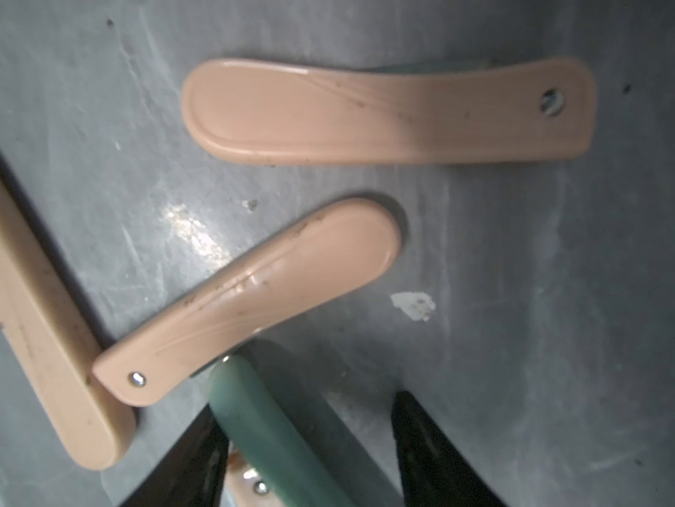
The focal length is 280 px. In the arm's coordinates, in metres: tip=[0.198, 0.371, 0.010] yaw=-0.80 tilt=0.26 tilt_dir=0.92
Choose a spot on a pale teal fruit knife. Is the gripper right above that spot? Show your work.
Pale teal fruit knife: pixel (258, 422)
Where the gripper would land: (304, 409)
Offset right in the picture ≈ -0.012 m
Offset up in the picture ≈ 0.009 m, after correcting for the viewing angle (in raw pixels, the point is below the landing spot)
Picture right, in the arm's axes = (cos(yaw), sin(yaw)) = (cos(-0.80), sin(-0.80)) = (0.697, -0.717)
Picture up, in the arm's axes = (-sin(yaw), cos(yaw)) = (0.717, 0.697)
Move = offset right · picture right + offset up · picture up = -0.012 · (0.697, -0.717) + 0.009 · (0.717, 0.697) = (-0.002, 0.015) m
Target = tip + move = (0.198, 0.371) + (-0.002, 0.015) = (0.196, 0.386) m
Distance to move = √((-0.002)² + 0.015²) = 0.015 m
Lined up (within 0.02 m)? 0.015 < 0.02, so yes
